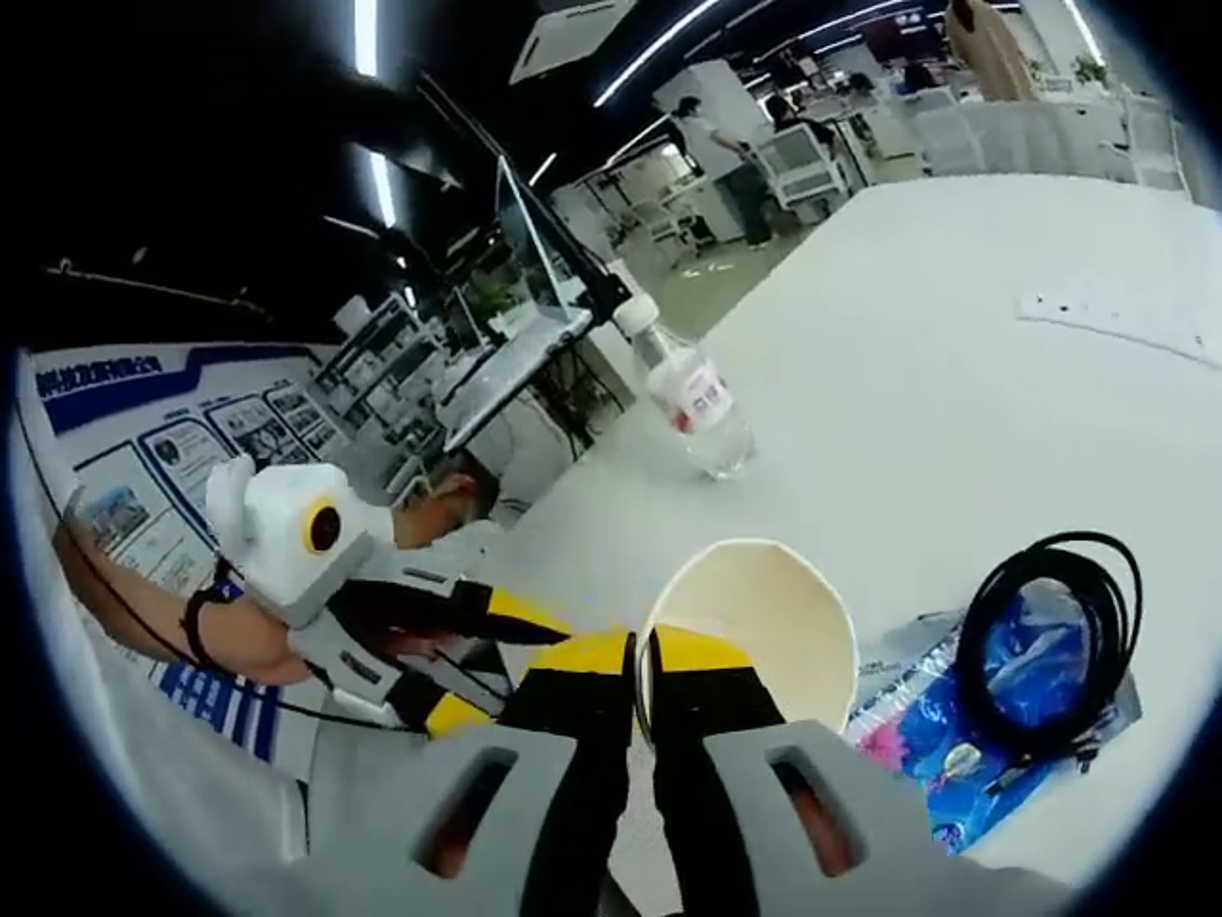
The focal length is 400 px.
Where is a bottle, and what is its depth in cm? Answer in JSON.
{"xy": [680, 381], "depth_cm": 29.6}
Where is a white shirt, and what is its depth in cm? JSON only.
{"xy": [718, 161], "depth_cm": 290.7}
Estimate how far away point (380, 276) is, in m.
3.514
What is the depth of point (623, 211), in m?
4.472
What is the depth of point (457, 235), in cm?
405.1
